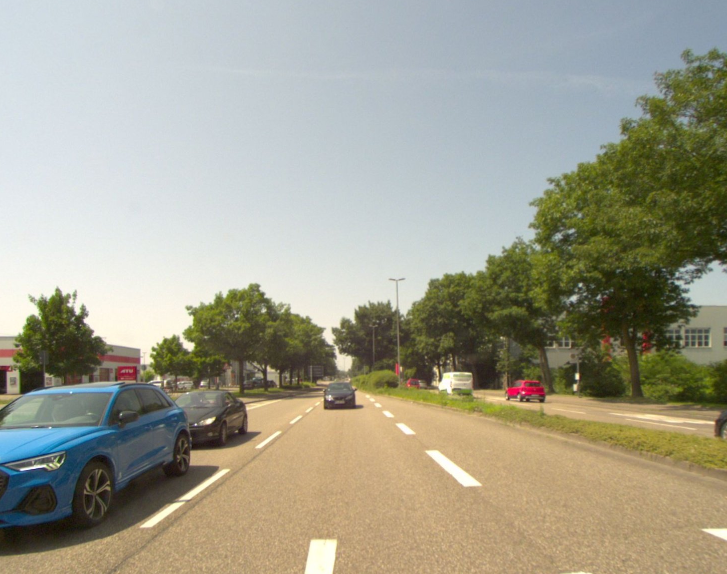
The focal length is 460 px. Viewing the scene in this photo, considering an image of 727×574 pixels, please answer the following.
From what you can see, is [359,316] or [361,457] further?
[359,316]

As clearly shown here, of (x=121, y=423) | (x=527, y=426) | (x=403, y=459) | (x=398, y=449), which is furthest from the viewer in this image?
(x=527, y=426)

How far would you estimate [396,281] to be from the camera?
136 feet

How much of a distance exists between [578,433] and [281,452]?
6.78 m

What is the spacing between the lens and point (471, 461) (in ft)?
27.6

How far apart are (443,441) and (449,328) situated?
5054cm

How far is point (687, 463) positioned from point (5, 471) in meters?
8.73

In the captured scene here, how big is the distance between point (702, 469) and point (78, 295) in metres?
38.7

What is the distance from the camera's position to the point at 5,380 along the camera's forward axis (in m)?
54.7

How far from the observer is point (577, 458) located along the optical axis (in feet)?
27.9

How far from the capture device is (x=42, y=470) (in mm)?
4135

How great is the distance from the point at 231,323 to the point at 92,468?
119 ft

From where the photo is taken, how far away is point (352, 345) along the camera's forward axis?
247 ft

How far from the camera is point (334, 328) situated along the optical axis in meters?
78.0

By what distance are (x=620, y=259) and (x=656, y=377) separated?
88.5 ft

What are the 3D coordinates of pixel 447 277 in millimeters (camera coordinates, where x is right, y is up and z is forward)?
(11335, 955, 63743)

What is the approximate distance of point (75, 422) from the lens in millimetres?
6423

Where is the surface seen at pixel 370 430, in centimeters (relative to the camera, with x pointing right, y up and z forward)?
(19, -454, 1398)

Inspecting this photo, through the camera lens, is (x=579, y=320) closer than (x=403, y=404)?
No

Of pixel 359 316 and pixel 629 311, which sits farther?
pixel 359 316

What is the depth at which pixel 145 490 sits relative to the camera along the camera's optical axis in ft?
22.1

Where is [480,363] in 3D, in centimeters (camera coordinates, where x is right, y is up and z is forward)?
(1736, -1155, 6753)

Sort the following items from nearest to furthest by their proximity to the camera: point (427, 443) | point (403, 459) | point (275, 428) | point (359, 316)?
point (403, 459)
point (427, 443)
point (275, 428)
point (359, 316)
